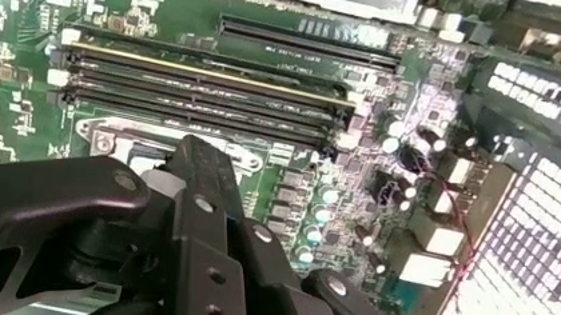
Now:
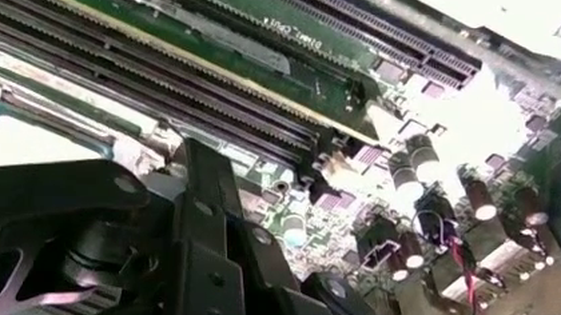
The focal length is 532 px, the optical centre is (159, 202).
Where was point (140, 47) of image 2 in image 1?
[212, 96]
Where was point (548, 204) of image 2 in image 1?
[478, 135]
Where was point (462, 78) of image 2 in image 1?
[393, 67]
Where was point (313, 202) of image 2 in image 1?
[335, 165]
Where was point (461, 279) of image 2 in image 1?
[443, 195]
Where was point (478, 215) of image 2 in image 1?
[435, 148]
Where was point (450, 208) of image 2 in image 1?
[420, 152]
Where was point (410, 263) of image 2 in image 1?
[408, 194]
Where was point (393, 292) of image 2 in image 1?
[407, 227]
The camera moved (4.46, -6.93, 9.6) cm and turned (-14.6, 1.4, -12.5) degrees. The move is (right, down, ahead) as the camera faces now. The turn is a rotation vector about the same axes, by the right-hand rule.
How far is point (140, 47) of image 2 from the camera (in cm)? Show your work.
Match in image 1: (212, 96)
Lens distortion: small
Without the rotation = (212, 96) rotated by (14.6, -1.4, 12.5) degrees = (242, -40)
Disparity in x = 242 − 140 = 102 px
Pixels from centre = 242 − 159 = 83 px
Depth = (focal length × move right − pixels from centre × move ahead) ÷ disparity = (532 × 4.46 − 83 × 9.6) ÷ 102 = (2372.72 − 796.8) ÷ 102 = 1575.92 ÷ 102 = 15.5 cm
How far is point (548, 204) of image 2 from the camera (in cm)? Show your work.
Match in image 1: (478, 135)
Lens distortion: small
Without the rotation = (478, 135) rotated by (14.6, -1.4, 12.5) degrees = (498, 67)
Disparity in y = 67 − 204 = -137 px
Pixels from centre = 67 − 202 = -135 px
Depth = (focal length × move down − pixels from centre × move ahead) ÷ disparity = (532 × (-6.93) − (-135) × 9.6) ÷ (-137) = (-3686.76 − (-1296)) ÷ (-137) = -2390.76 ÷ (-137) = 17.5 cm
